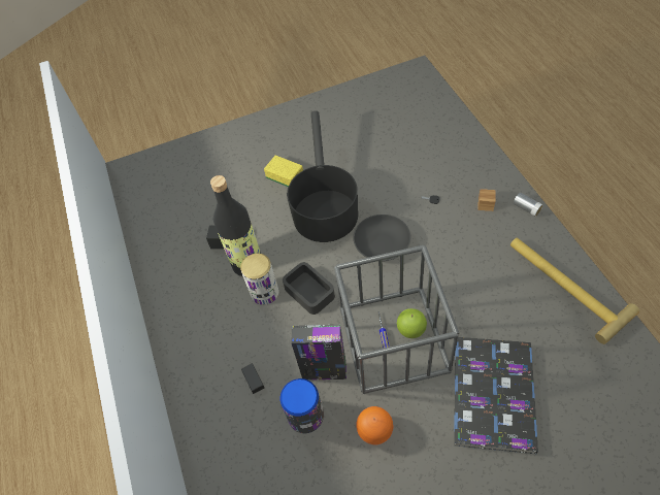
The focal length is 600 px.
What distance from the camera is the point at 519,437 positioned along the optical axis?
1.151m

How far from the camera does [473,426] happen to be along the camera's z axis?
1171mm

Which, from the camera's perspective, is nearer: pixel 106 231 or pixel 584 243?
pixel 106 231

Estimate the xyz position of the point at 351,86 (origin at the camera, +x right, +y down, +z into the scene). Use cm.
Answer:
(6.3, -47.9, 179.2)

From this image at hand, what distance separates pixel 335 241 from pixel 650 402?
75.0 centimetres

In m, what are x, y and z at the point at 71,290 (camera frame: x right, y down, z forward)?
(-1.116, 0.185, 2.607)

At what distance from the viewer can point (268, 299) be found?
53.87 inches

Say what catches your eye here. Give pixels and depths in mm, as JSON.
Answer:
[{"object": "bottle", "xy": [233, 226], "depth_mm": 1281}, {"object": "bowl", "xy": [381, 235], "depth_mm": 1466}, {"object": "can", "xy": [260, 278], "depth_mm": 1294}, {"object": "tray", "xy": [308, 288], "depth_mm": 1400}]

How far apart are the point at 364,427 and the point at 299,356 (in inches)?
7.19

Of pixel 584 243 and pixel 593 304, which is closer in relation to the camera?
pixel 593 304

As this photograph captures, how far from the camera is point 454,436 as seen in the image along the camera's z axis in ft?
3.869

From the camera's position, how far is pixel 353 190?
1.492 meters

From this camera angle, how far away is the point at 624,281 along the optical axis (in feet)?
7.887

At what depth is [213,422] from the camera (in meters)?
1.239

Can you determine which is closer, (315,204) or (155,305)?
(155,305)

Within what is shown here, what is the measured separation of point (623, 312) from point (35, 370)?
2.145m

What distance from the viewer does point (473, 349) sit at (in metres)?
1.262

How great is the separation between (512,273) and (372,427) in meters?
0.498
